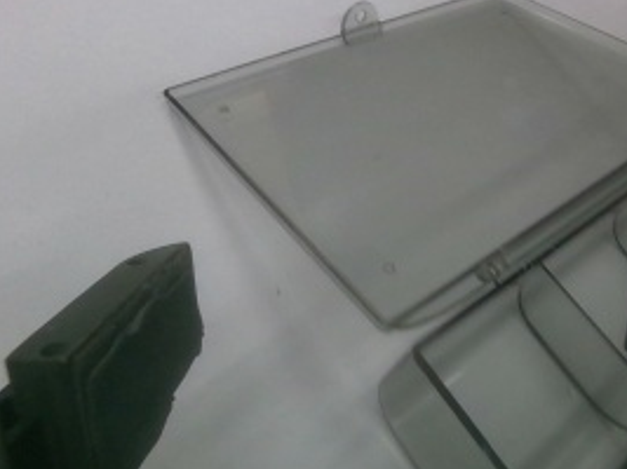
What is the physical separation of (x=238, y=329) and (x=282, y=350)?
14 mm

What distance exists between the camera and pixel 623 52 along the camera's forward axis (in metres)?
0.259

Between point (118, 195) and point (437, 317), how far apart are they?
109 millimetres

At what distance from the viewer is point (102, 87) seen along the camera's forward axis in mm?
186

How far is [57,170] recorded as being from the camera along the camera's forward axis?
167 millimetres

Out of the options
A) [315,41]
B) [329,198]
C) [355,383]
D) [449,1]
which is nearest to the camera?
[355,383]

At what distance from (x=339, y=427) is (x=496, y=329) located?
62 mm

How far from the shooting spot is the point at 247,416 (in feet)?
0.458

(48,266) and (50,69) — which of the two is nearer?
(48,266)

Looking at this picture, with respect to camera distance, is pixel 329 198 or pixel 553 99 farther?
pixel 553 99

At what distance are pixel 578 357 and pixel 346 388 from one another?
3.20 inches

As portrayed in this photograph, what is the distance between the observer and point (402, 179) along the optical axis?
0.189 m

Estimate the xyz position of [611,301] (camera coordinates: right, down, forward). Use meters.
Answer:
(0.109, 0.025, 0.177)

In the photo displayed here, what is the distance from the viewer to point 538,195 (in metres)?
0.198

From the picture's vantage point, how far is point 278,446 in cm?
13.7

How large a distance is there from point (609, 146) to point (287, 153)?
0.148m

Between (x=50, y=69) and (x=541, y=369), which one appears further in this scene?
(x=50, y=69)

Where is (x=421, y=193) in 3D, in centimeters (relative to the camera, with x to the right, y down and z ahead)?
(4.1, -1.5, 18.8)

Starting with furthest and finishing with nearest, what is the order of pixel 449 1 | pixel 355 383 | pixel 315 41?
pixel 449 1 → pixel 315 41 → pixel 355 383

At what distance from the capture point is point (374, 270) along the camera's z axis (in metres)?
0.168

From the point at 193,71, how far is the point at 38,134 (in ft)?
0.190

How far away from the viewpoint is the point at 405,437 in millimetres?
140

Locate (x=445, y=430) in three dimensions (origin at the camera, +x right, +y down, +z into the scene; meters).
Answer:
(0.030, 0.044, 0.112)
